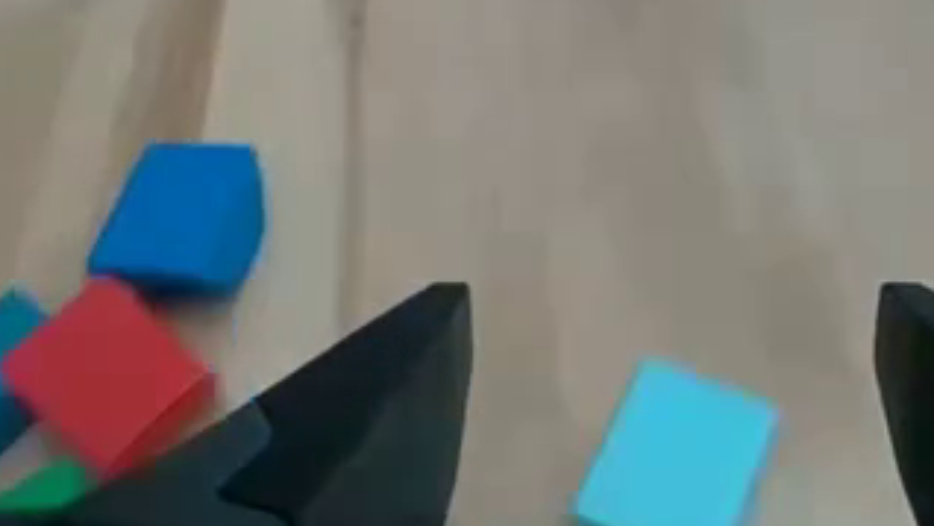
[INFO] more remote of the blue block at pixel 183,210 and the light-blue block at pixel 674,468: the blue block
[INFO] the red block at pixel 107,368 z-depth: 20.4 cm
[INFO] width of the blue block at pixel 183,210: 3.6 cm
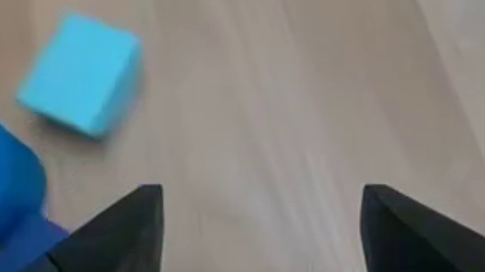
[INFO] the light blue cube z-depth: 18.5 cm
[INFO] width of the light blue cube: 3.4 cm
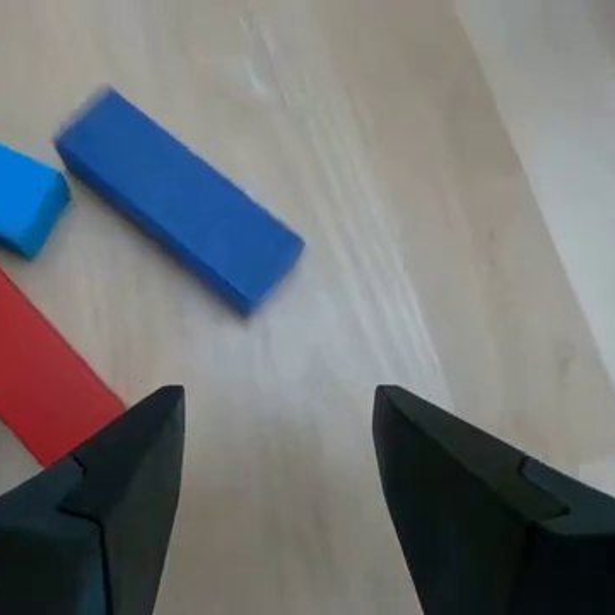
[INFO] the dark blue bar z-depth: 15.4 cm
[INFO] width of the dark blue bar: 2.7 cm
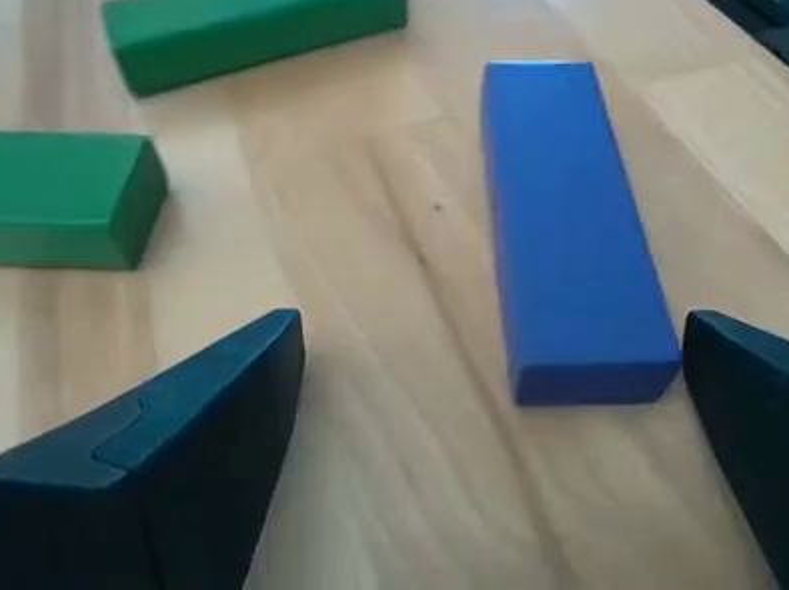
[INFO] the blue block z-depth: 11.4 cm
